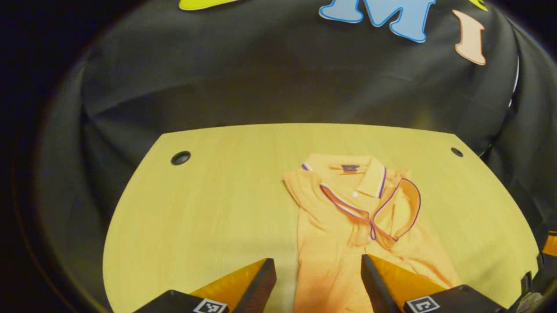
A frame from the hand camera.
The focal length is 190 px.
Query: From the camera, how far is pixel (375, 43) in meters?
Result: 0.393 metres.
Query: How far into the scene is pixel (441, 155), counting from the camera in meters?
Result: 0.440 metres.
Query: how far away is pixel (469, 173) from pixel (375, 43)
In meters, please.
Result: 0.555 metres.
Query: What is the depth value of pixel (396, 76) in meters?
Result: 0.458 metres.
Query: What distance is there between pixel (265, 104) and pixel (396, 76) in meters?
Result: 0.426 metres.
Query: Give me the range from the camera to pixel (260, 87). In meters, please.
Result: 0.498 metres.
